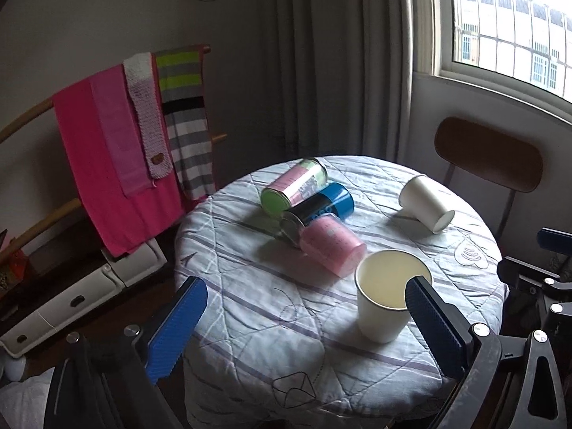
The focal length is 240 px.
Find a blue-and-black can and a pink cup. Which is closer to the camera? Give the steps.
Blue-and-black can: at (333, 199), depth ≈ 36.2 cm
Pink cup: at (326, 240), depth ≈ 29.8 cm
Compare the depths: 29.8 < 36.2
Closer to the camera: pink cup
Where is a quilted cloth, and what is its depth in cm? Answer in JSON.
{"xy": [278, 346], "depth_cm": 22.9}
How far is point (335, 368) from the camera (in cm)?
20.5
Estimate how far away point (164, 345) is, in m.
0.07
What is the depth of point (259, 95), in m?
1.40
